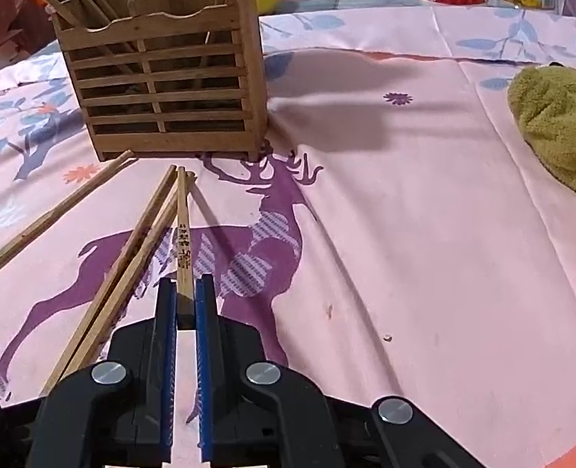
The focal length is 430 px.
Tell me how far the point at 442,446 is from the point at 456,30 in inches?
20.22

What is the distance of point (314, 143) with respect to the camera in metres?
0.315

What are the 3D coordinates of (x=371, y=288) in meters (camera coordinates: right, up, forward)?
(0.043, -0.028, 0.216)

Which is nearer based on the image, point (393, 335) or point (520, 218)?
point (393, 335)

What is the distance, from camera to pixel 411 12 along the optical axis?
487 mm

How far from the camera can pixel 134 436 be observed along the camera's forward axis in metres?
0.065

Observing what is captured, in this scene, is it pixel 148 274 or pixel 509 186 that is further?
pixel 509 186

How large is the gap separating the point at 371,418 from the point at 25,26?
2340 millimetres

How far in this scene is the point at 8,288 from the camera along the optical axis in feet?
0.740

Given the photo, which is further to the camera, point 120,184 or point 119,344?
point 120,184

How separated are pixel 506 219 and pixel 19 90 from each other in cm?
60.1

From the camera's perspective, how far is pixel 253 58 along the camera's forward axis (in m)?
0.282

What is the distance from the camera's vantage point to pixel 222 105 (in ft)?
0.961

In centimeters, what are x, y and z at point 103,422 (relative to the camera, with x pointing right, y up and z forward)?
(-3.1, -3.5, 6.6)

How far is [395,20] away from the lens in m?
0.480

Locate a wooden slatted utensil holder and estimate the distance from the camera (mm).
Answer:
(173, 72), 273 mm

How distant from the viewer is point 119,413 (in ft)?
0.229

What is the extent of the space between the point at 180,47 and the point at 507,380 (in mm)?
276
